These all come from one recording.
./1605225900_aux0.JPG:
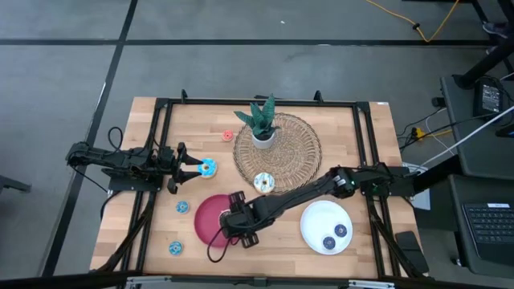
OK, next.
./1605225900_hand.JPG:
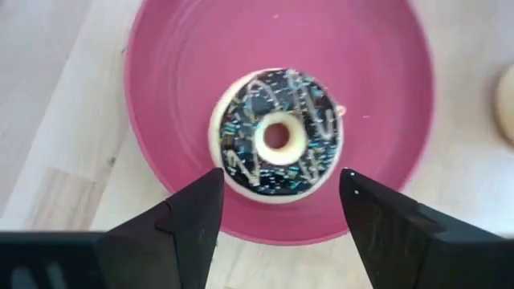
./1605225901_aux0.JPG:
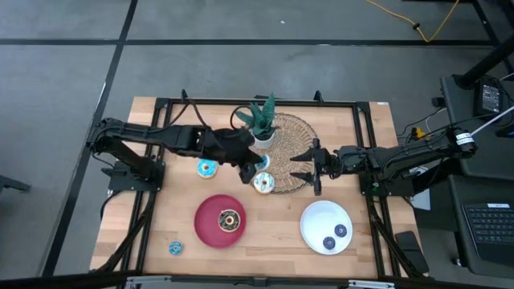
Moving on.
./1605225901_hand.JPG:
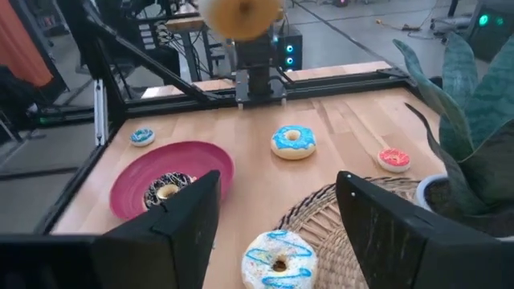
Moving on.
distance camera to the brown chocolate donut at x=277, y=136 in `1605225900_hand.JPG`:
159 millimeters.
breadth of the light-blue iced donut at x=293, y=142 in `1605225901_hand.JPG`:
82 millimeters.
